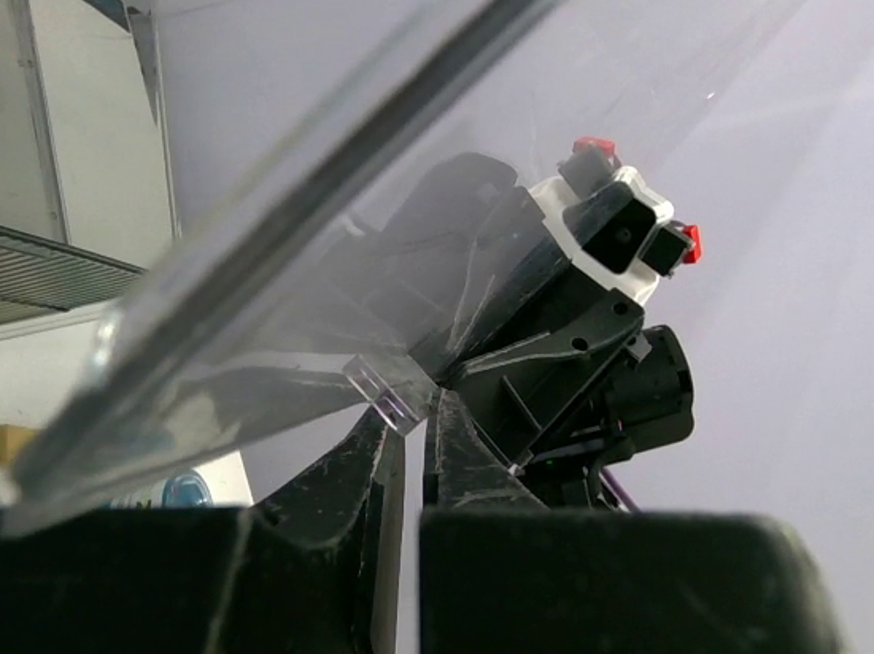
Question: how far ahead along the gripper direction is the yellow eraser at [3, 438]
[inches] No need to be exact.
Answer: 3 in

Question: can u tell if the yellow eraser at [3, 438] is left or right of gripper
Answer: left

